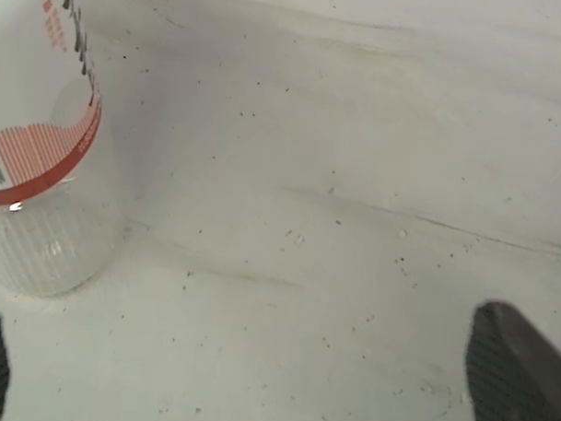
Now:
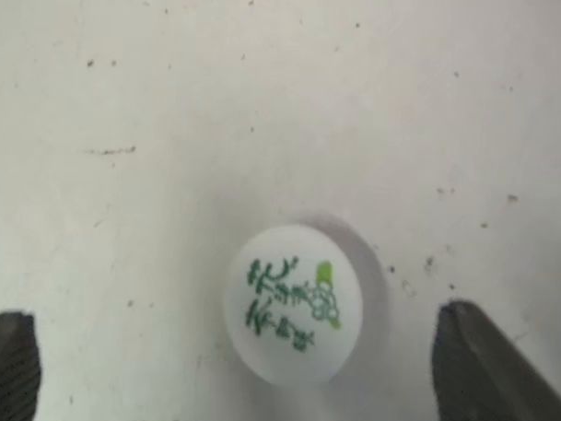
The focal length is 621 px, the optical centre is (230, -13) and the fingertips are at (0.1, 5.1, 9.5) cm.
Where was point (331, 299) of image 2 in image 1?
out of view
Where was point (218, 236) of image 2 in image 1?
out of view
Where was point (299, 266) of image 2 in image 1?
out of view
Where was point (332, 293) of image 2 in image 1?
out of view
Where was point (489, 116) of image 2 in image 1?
[189, 362]
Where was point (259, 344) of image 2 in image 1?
out of view
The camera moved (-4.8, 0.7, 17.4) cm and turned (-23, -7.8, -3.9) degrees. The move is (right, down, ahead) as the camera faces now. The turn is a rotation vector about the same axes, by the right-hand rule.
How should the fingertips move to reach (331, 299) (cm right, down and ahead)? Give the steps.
In image 1: out of view, so can't triangulate
Depth by eye ≈ 13.1 cm
Right of the camera ≈ 2.1 cm
Down from the camera ≈ 6.2 cm
Offset = (right, down, depth) − fingertips = (2.1, 6.2, 13.1) − (0.1, 5.1, 9.5) = (2.0, 1.1, 3.6) cm
Would the fingertips close on that exact spot? no
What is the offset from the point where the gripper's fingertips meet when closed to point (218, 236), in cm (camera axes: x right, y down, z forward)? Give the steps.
In image 1: out of view, so can't triangulate
Depth by eye ≈ 14.9 cm
Right of the camera ≈ -0.3 cm
Down from the camera ≈ 5.6 cm
Offset = (right, down, depth) − fingertips = (-0.3, 5.6, 14.9) − (0.1, 5.1, 9.5) = (-0.4, 0.5, 5.4) cm
Would the fingertips close on that exact spot? no
